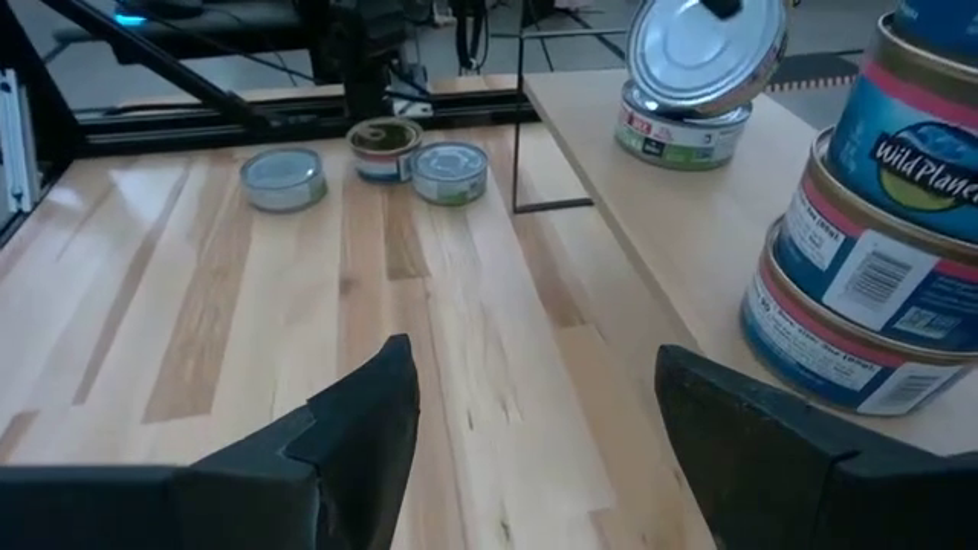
| horizontal and vertical TCP correction for the salmon tin at (874,375) (cm; count left and up as positive) | -12.4, -3.7 |
| the blue-labelled tin at (891,274) range from camera (cm) | 15.0 |
| jaw tips to the salmon tin at (874,375) forward along the gripper's pointing direction (cm) | 5.5 |
| side offset from the gripper to the blue-labelled tin at (891,274) (cm; positive means left) | -11.1 |
